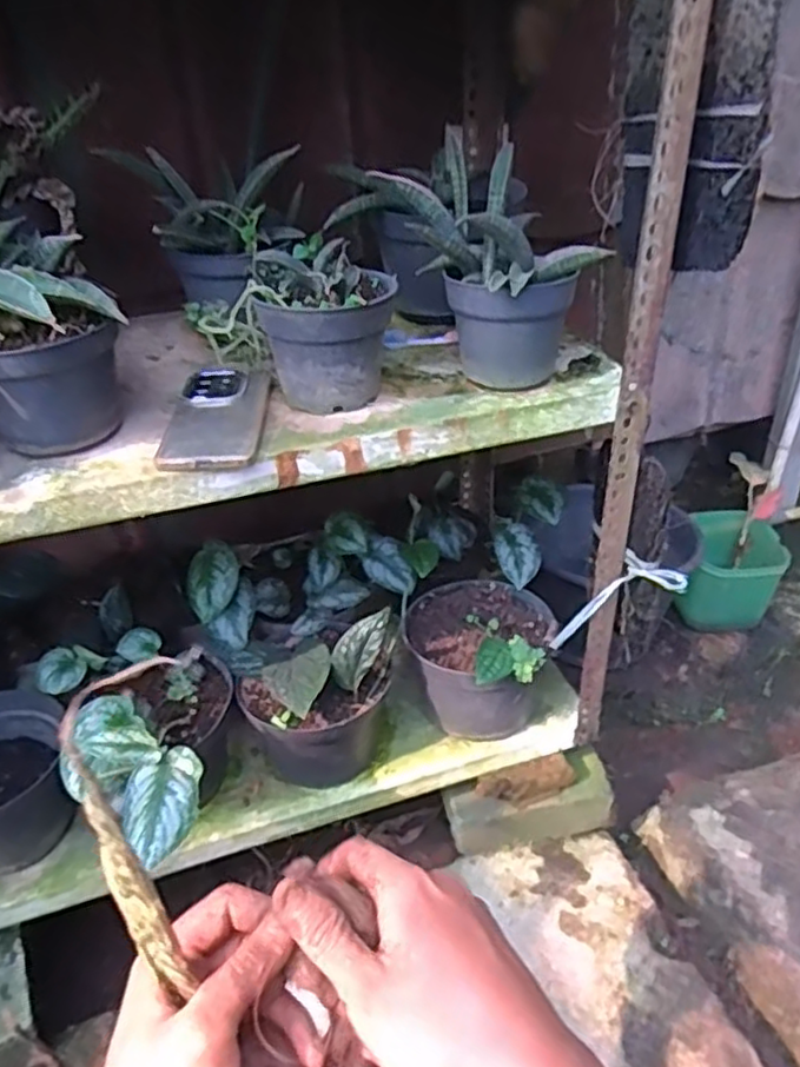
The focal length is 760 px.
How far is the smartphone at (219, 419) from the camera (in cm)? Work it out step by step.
Edge pixels: (156, 466), (268, 373)
Physical size across the view ~ 12.4 cm
Apparent size = sqrt((268 - 156)**2 + (466 - 373)**2) = 146 px
Depth = focal length * physical size / apparent size = 760 * 12.4 / 146 = 64.5 cm
